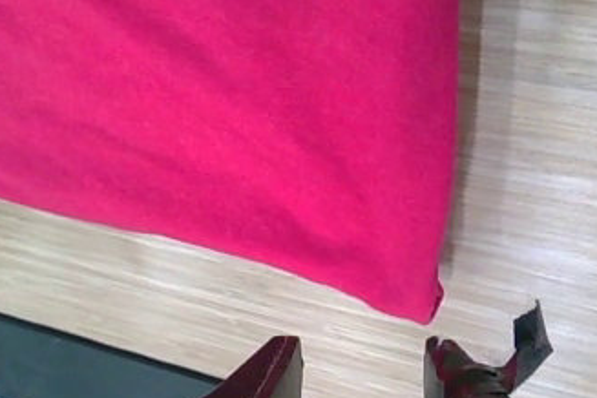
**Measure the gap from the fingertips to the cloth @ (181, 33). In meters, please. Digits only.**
0.12

